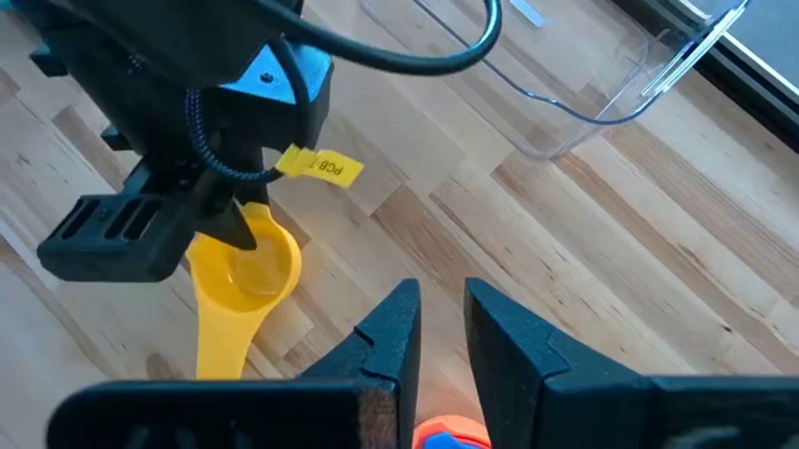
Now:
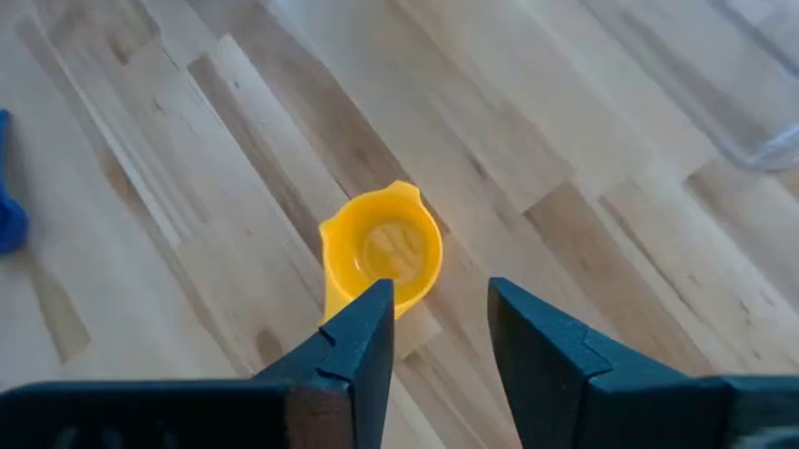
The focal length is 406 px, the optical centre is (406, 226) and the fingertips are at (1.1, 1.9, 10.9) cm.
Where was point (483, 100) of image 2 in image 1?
[333, 129]
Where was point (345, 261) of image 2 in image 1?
[217, 277]
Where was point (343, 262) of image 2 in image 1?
[216, 279]
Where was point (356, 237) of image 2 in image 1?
[224, 255]
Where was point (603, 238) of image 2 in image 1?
[435, 226]
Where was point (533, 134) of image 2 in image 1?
[372, 150]
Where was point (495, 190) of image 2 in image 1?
[346, 201]
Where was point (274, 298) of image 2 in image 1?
[158, 324]
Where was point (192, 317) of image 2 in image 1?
[79, 353]
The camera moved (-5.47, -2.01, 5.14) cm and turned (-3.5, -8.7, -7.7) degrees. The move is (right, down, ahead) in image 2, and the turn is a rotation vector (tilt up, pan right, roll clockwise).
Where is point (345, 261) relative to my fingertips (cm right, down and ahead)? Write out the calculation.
Match in image 1: (217, 277)
Lens distortion: small
With the camera's turn undone = (217, 277) rotated by (3.5, 8.7, 7.7) degrees = (285, 230)
Parallax in x = 285 − 345 = -60 px
Pixels from centre = 285 − 406 = -121 px
Depth = (focal length × move right − pixels from centre × move ahead) ÷ parallax = (406 × (-5.47) − (-121) × 5.14) ÷ (-60) = (-2220.82 − (-621.94)) ÷ (-60) = -1598.88 ÷ (-60) = 26.6 cm
Right of the camera = (x − centre x) × depth ÷ focal length = (345 − 406) × 26.6 ÷ 406 = -4.0 cm
Down from the camera = (y − centre y) × depth ÷ focal length = (261 − 226) × 26.6 ÷ 406 = 2.3 cm
Offset = (right, down, depth) − fingertips = (-4.0, 2.3, 26.6) − (1.1, 1.9, 10.9) = (-5.1, 0.4, 15.7) cm
If I closed now, would that point be between the fingertips? no
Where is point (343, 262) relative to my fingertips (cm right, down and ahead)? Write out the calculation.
Match in image 1: (216, 279)
Lens distortion: small
With the camera's turn undone = (216, 279) rotated by (3.5, 8.7, 7.7) degrees = (284, 231)
Parallax in x = 284 − 343 = -59 px
Pixels from centre = 284 − 406 = -122 px
Depth = (focal length × move right − pixels from centre × move ahead) ÷ parallax = (406 × (-5.47) − (-122) × 5.14) ÷ (-59) = (-2220.82 − (-627.08)) ÷ (-59) = -1593.74 ÷ (-59) = 27.0 cm
Right of the camera = (x − centre x) × depth ÷ focal length = (343 − 406) × 27.0 ÷ 406 = -4.2 cm
Down from the camera = (y − centre y) × depth ÷ focal length = (262 − 226) × 27.0 ÷ 406 = 2.4 cm
Offset = (right, down, depth) − fingertips = (-4.2, 2.4, 27.0) − (1.1, 1.9, 10.9) = (-5.3, 0.5, 16.1) cm
If I closed now, would that point be between the fingertips? no
